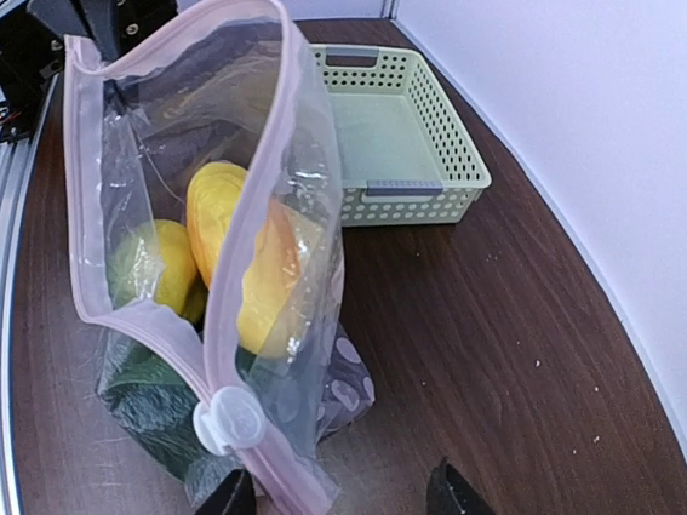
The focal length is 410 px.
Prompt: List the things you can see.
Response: clear zip bag, yellow fruit-like items, patterned purple-grey item, pale green basket, dark gripper parts

Prompt: i need the depth for the pale green basket at x=400, y=137
Response: approx. 56.6 centimeters

Prompt: ok so the spot at pixel x=636, y=384 and the spot at pixel x=10, y=332, which one is further away from the camera in this shot
Response: the spot at pixel x=636, y=384

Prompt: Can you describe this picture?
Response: A clear zip bag with a pink edge is held open on a dark wooden surface, with yellow fruit-like items inside it and an empty pale green basket behind it.

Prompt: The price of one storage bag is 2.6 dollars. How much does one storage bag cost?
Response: 2.6 dollars

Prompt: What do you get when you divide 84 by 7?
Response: Dividing 84 by 7 gives 12.

Prompt: What depth does the camera see the point at x=75, y=198 at?
Response: approx. 14.4 centimeters

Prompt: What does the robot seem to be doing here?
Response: Packing or unpacking a zip bag

